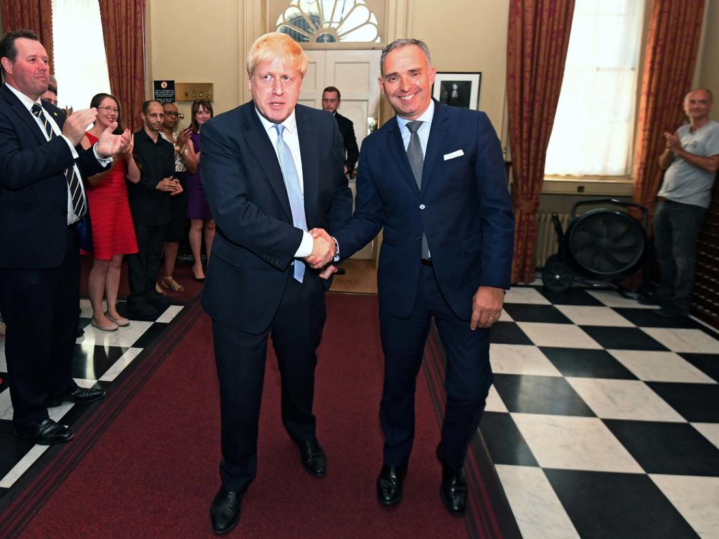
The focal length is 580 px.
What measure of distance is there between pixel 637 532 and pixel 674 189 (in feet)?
11.1

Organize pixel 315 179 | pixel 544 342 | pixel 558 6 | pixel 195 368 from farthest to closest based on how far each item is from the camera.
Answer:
pixel 558 6 → pixel 544 342 → pixel 195 368 → pixel 315 179

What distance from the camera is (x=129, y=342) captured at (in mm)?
3719

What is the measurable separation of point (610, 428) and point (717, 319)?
2.21m

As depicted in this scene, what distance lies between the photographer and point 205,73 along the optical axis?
5.99 m

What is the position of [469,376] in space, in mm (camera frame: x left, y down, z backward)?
(-372, 363, -1952)

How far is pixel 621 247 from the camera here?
491cm

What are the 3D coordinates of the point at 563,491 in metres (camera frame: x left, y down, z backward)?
(-0.81, 0.88, -2.29)

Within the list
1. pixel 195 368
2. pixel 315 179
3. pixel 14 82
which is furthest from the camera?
pixel 195 368

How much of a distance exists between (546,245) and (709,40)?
2.33 m

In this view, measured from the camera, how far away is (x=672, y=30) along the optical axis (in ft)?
17.0

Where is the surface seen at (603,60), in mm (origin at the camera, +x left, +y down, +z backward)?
(-2388, -2050, -5631)

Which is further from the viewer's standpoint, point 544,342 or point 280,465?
point 544,342

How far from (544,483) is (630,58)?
477 cm

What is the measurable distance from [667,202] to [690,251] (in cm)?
44

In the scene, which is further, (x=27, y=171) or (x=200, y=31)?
(x=200, y=31)

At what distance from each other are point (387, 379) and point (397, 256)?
1.56ft

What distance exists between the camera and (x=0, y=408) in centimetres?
280

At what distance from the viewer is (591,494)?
89.6 inches

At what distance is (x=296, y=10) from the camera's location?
236 inches

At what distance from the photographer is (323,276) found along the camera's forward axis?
2.02 m

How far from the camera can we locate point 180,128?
20.2 feet

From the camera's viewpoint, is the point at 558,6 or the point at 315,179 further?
the point at 558,6
